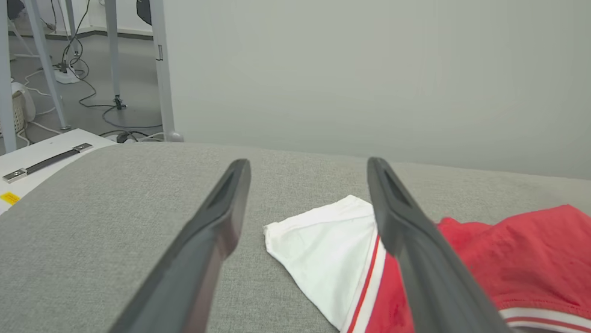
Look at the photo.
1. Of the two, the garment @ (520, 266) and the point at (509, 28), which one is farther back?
the point at (509, 28)
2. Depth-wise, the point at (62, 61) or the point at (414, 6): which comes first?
the point at (414, 6)
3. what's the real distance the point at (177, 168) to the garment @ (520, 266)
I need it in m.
0.373 metres
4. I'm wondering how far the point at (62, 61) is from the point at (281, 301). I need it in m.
1.931 metres
